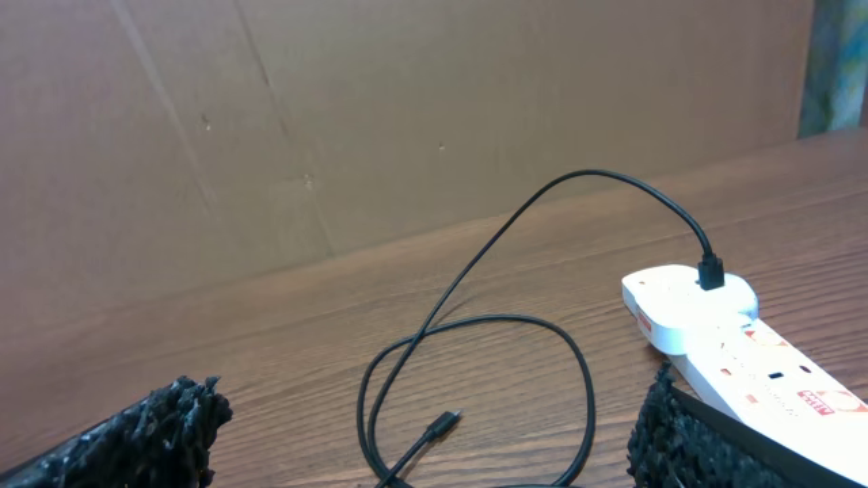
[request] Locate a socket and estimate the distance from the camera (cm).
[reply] (739,340), 28.5 cm
